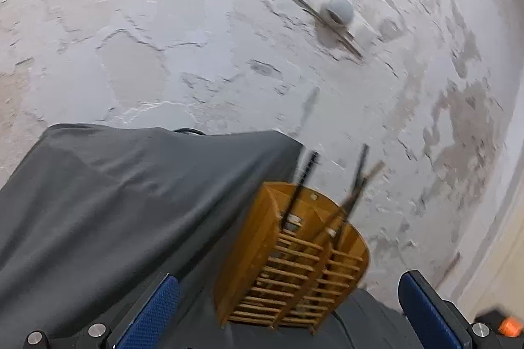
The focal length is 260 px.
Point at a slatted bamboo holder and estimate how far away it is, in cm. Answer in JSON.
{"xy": [290, 277], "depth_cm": 26.8}
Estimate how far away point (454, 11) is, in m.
0.631
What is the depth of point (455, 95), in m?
0.784
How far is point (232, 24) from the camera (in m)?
0.400
